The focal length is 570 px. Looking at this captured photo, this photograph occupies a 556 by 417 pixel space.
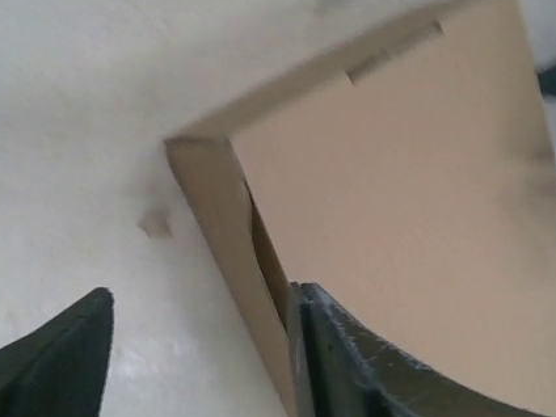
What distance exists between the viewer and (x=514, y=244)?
0.991ft

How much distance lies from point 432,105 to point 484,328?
0.385 ft

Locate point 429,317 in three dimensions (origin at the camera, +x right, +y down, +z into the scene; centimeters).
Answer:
(6.9, 5.0, 26.8)

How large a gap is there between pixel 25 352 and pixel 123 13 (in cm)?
17.5

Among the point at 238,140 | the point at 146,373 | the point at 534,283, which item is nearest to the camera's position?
the point at 238,140

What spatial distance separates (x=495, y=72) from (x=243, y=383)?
0.645ft

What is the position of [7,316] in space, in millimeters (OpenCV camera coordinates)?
(-107, 43, 217)

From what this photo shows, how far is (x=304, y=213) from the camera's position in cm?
22.0

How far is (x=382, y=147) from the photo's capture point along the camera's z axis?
241 mm

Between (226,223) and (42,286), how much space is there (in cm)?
7.9

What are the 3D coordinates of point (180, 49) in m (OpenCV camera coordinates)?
(-0.044, -0.071, 0.250)

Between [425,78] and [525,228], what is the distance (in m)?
0.108

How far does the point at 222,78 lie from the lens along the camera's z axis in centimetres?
26.3

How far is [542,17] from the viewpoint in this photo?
1.331 ft

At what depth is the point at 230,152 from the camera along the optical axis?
0.200 m

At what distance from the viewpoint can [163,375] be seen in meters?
0.259

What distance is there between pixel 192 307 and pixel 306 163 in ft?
0.309

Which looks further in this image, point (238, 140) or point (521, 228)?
point (521, 228)

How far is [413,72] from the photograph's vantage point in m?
0.248

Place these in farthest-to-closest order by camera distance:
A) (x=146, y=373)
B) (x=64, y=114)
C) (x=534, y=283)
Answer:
(x=534, y=283)
(x=146, y=373)
(x=64, y=114)

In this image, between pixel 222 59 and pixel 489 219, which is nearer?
pixel 222 59

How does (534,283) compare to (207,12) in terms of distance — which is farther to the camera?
(534,283)

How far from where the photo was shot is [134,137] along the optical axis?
0.790ft
